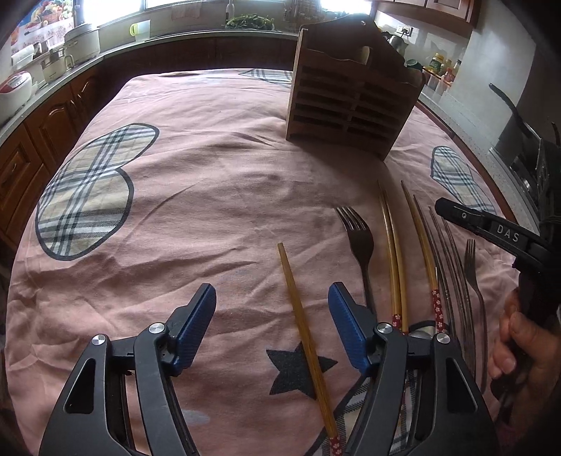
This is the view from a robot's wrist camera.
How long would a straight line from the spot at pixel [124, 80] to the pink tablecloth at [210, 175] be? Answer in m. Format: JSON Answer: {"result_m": 1.366}
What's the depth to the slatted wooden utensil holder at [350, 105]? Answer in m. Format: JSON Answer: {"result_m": 0.202}
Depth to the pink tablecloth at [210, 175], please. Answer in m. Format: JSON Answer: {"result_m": 0.193}
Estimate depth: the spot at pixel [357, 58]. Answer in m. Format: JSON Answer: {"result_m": 0.166}
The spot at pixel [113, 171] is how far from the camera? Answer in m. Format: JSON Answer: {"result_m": 0.183}
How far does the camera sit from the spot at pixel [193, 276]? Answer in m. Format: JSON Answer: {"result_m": 0.138}
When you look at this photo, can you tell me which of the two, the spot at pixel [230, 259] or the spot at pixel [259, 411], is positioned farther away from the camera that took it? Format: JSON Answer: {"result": "spot at pixel [230, 259]"}
